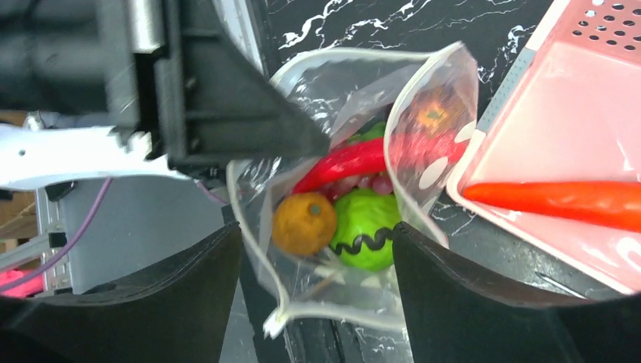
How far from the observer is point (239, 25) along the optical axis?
511mm

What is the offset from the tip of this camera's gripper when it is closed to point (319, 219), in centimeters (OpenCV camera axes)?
(0.1, 0.8, 10.9)

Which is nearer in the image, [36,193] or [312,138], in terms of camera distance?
[312,138]

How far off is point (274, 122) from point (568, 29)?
31.9 cm

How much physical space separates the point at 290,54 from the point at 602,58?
36.0 cm

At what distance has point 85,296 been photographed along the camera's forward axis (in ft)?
0.21

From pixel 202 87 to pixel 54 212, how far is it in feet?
2.30

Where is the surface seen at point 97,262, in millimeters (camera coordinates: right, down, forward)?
(-408, 141, 593)

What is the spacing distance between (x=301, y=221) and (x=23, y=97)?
0.569 ft

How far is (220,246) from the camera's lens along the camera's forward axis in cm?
11.4

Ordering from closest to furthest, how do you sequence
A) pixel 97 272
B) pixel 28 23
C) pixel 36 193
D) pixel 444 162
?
pixel 28 23
pixel 444 162
pixel 97 272
pixel 36 193

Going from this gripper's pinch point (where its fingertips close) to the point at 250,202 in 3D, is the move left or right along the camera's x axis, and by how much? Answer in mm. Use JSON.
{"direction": "left", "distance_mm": 41}

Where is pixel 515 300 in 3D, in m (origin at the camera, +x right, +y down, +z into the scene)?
(0.037, 0.022, 0.062)

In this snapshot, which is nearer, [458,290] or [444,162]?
[458,290]

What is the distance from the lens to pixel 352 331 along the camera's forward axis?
16.02 inches

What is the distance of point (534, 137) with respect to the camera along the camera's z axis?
339 mm

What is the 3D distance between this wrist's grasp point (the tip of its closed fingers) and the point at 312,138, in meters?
0.06

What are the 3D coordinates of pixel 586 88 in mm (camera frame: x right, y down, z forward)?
(266, -96, 325)

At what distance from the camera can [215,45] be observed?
0.16 m

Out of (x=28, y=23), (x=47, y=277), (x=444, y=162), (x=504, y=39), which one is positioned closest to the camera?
(x=28, y=23)

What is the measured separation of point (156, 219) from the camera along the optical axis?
544mm

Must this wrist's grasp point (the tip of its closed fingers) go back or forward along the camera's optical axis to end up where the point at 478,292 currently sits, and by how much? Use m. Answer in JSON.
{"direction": "back", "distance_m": 0.079}

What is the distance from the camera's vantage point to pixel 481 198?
1.094ft

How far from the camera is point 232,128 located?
0.17 m

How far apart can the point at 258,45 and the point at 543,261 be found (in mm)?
461

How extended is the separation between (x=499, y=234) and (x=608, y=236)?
0.301ft

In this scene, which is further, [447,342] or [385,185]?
[385,185]
